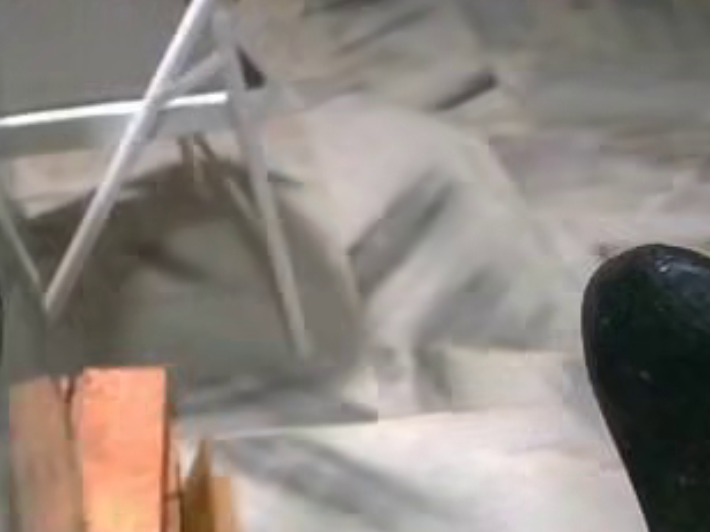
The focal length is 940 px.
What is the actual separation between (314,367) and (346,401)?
0.229 feet

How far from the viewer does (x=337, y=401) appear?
115.7 cm

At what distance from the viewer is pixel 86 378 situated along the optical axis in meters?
0.89

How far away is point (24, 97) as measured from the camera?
89.8cm

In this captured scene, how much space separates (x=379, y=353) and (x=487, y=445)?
0.619ft

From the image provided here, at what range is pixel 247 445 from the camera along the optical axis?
1088 millimetres

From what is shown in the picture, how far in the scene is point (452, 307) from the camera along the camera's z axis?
4.334 ft

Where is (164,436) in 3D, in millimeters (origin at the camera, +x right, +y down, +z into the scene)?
(-179, 161, 866)

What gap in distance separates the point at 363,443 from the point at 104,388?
34.8 cm

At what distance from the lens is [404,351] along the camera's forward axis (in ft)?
4.07

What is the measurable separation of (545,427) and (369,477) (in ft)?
0.76

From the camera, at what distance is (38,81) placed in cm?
92.6

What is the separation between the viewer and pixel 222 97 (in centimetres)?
94.6

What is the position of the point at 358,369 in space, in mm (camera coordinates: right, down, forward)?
(2, 133, 1204)

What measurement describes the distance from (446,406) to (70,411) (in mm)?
497

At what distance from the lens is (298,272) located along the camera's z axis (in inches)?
53.21

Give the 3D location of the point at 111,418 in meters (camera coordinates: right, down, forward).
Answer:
(-0.228, 0.143, 0.855)
